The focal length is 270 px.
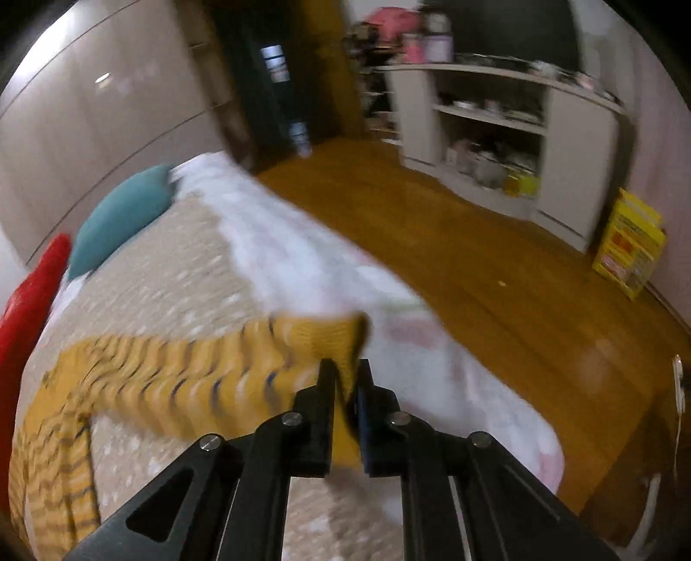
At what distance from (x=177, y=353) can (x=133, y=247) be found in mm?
486

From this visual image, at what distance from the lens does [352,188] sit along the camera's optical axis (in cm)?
151.7

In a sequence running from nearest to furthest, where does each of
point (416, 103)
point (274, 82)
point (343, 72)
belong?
point (416, 103) < point (343, 72) < point (274, 82)

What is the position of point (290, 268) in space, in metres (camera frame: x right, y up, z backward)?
(-0.062, 0.035, -0.314)

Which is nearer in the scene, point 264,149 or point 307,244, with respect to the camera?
point 307,244

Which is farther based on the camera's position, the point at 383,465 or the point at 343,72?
the point at 343,72

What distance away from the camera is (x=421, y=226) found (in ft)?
3.809

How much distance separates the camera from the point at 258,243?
1.154 feet

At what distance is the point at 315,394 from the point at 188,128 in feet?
7.280

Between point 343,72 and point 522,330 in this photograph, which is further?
point 343,72

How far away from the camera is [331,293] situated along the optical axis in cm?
28.0

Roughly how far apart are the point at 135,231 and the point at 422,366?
77.1cm

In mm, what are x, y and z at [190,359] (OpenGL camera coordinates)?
(-153, -63, -233)

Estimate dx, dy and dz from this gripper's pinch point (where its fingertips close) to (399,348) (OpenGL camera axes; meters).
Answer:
(0.051, -0.009, -0.102)

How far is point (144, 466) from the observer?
0.174 m

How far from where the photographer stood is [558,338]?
26.61 inches

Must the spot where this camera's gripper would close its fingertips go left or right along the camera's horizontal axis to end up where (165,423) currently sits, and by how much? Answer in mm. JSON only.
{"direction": "left", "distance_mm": 159}

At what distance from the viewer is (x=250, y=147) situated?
7.423 ft

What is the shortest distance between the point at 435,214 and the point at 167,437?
1305 mm

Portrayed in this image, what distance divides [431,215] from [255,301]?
1136 mm

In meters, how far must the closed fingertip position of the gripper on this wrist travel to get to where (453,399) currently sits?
0.121

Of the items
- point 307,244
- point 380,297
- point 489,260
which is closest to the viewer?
point 380,297

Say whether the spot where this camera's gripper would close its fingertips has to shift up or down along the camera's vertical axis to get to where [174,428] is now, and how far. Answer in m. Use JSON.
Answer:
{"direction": "down", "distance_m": 0.080}

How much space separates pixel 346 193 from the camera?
4.871ft

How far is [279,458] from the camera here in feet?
0.203

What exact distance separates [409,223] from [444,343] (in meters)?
1.060

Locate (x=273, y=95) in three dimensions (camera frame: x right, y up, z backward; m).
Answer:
(-0.775, 2.305, -2.322)
